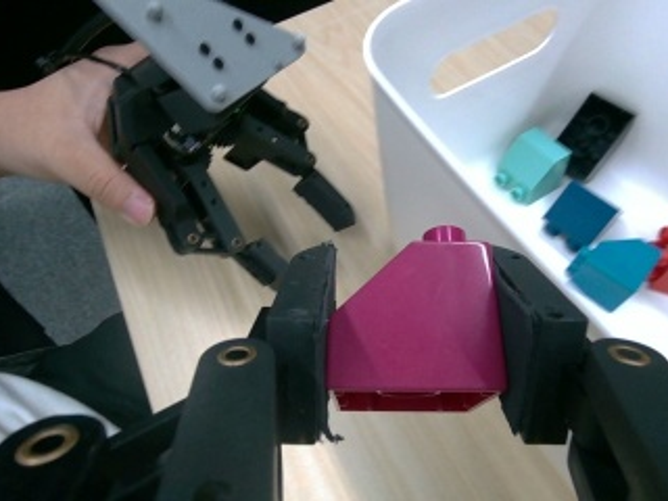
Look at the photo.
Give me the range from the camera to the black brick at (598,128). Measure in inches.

11.0 in

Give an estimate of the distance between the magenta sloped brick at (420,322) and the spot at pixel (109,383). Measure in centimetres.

33.9 cm

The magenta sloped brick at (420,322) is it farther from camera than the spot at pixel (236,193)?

no

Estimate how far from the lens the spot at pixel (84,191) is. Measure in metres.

0.231 m

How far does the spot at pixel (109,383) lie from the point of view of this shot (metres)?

0.355 m

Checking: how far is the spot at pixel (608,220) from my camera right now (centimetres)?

25.0 cm

